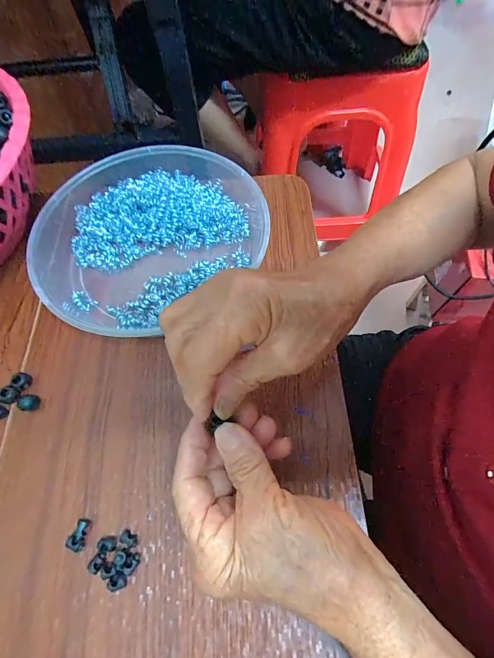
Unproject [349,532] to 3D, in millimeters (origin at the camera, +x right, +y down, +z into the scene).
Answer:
(51, 101, 167)

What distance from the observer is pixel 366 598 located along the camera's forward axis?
14.8cm

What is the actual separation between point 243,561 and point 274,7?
2.191ft

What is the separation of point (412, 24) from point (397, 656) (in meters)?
0.766

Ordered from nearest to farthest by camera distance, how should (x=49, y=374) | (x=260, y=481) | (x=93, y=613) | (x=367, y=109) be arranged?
1. (x=260, y=481)
2. (x=93, y=613)
3. (x=49, y=374)
4. (x=367, y=109)

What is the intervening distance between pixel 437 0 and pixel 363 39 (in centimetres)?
14.9

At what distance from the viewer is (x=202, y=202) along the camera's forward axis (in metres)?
0.355

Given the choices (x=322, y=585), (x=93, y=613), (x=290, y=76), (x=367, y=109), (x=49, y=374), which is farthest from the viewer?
(x=367, y=109)

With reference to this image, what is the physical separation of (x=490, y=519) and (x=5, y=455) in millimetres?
356

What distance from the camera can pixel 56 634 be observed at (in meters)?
0.227

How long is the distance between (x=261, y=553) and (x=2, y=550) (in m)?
0.217

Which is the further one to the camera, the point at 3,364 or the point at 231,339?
the point at 3,364

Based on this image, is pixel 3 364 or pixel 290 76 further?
pixel 290 76

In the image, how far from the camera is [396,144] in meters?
0.770

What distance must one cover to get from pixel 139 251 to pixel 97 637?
0.317 m

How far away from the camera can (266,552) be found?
153mm

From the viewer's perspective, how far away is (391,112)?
695mm

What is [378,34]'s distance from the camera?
1.723 ft

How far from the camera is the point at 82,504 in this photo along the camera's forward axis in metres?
0.260

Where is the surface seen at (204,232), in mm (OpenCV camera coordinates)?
(-45, -101, 352)

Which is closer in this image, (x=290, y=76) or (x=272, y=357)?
(x=272, y=357)

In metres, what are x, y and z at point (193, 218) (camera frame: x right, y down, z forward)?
(-0.056, -0.117, 0.352)

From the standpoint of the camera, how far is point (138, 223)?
0.350m
